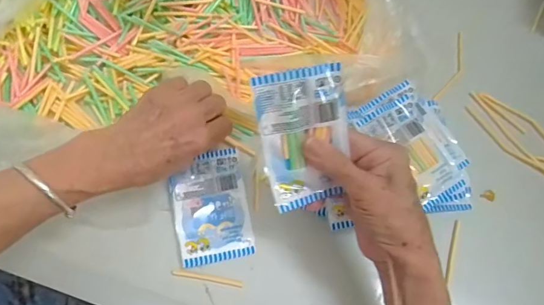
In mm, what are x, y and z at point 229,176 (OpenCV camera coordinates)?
(-42, 23, 398)

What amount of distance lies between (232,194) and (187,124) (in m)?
0.089

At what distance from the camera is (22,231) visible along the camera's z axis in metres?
0.291

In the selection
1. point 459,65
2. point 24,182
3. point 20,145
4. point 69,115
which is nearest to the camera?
point 24,182

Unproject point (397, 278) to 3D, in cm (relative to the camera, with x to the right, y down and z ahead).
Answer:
(9.1, 9.1, 28.9)

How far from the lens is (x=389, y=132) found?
0.379 meters

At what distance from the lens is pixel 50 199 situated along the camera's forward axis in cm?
29.6

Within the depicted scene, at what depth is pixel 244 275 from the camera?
365mm

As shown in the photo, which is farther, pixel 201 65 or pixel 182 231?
pixel 201 65

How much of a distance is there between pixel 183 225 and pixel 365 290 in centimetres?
17.7

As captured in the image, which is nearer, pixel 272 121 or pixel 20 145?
pixel 272 121

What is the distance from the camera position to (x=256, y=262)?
0.369 metres

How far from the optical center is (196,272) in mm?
362

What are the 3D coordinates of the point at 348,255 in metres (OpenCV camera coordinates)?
(0.072, 0.097, 0.375)

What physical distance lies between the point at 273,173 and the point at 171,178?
0.127 meters

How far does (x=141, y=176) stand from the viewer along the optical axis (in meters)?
0.330

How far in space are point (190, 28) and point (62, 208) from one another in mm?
245

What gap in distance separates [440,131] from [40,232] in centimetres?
37.9

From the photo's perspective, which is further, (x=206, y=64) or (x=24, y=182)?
(x=206, y=64)

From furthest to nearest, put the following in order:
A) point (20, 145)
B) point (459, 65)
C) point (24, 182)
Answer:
point (459, 65) → point (20, 145) → point (24, 182)

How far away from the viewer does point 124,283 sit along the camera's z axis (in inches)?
13.83

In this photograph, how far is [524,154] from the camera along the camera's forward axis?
0.433 metres

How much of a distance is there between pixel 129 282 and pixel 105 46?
0.830 ft
